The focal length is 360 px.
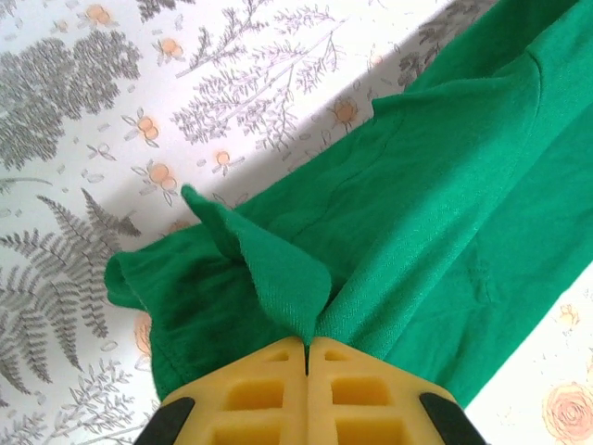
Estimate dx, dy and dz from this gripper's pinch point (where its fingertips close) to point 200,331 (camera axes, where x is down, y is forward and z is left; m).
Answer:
(0.023, 0.097, 0.054)

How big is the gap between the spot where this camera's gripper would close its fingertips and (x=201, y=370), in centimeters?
11.1

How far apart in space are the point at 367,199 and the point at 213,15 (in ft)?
0.607

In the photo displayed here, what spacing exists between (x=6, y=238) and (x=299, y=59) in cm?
22.7

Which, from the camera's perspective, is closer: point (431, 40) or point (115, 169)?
point (115, 169)

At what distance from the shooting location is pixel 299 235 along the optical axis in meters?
0.196

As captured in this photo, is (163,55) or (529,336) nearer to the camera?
(529,336)

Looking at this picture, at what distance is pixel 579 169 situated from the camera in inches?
9.15

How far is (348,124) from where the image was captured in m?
0.250

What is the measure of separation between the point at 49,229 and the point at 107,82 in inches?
4.21

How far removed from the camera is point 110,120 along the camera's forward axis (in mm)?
243

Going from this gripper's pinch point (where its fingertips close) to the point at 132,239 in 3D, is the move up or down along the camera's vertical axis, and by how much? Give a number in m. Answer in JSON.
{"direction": "up", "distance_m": 0.024}

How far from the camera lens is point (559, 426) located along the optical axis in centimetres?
21.8

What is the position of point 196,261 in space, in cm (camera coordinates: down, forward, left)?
(2.2, 20.3, 5.8)

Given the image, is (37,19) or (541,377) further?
(37,19)

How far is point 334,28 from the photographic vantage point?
26.5 centimetres

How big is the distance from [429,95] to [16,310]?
28.0cm

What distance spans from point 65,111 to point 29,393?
0.584ft

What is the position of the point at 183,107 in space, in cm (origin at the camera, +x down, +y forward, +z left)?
(-8.0, 24.7, 8.0)

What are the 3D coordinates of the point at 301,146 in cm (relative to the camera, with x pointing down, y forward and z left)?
(-5.2, 24.5, -0.1)

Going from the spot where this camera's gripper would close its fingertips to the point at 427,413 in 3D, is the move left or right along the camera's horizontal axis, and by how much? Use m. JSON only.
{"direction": "right", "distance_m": 0.019}

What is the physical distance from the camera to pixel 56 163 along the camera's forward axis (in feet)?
0.772

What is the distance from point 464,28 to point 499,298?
0.200m

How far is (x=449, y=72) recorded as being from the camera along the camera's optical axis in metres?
0.237

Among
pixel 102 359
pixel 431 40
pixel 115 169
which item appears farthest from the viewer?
pixel 431 40

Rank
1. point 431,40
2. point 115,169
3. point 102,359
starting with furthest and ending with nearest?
point 431,40 > point 115,169 > point 102,359

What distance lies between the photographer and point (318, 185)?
0.708ft
